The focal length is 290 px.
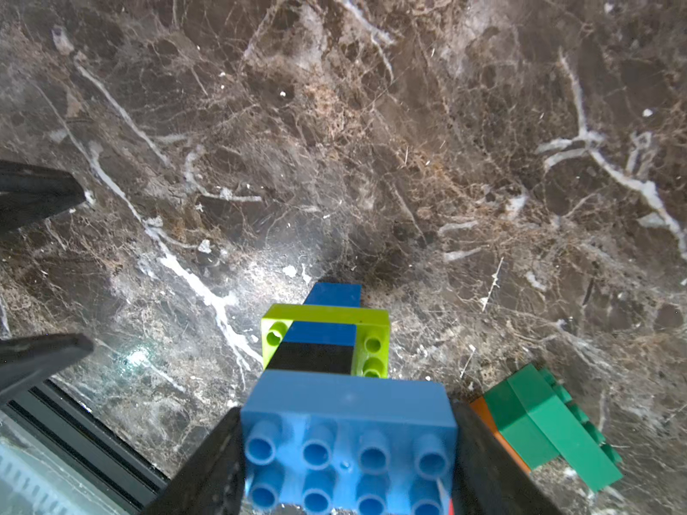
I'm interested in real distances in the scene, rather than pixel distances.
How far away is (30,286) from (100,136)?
13.7 centimetres

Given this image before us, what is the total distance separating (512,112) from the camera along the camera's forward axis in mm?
162

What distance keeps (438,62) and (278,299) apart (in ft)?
0.561

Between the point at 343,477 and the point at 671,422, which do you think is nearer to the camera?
the point at 343,477

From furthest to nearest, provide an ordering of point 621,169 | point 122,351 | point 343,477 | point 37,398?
point 37,398
point 122,351
point 621,169
point 343,477

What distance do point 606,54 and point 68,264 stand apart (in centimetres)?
37.7

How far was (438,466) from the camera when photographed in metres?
0.081

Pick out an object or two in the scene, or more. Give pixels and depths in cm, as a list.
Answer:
- dark green brick (536, 414): 16.4 cm
- table (384, 133): 17.4 cm
- light blue brick (348, 401): 9.0 cm

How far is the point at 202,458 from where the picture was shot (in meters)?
0.071

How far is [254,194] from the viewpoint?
19.4cm

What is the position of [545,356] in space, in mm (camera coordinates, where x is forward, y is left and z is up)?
(188, -133, -61)

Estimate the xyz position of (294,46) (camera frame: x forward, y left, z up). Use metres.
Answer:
(0.171, 0.029, 0.117)

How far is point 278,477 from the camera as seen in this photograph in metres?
0.085

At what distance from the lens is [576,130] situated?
15.9cm

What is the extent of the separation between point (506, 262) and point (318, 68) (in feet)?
0.523

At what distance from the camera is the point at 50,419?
26.4cm

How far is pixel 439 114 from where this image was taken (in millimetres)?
167

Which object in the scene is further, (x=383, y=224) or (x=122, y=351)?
(x=122, y=351)
